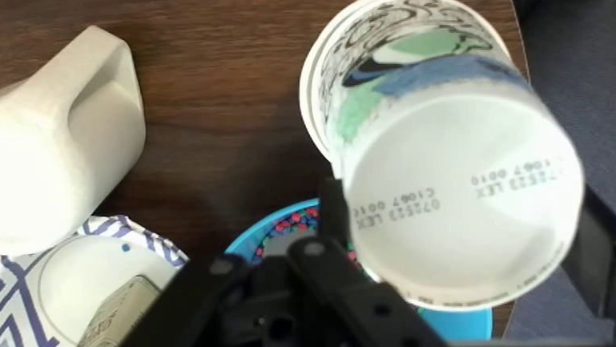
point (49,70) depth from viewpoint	29 centimetres.
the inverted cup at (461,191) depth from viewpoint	15 centimetres.
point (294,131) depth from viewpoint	38 centimetres.
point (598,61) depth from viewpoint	106 centimetres.
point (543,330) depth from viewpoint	125 centimetres.
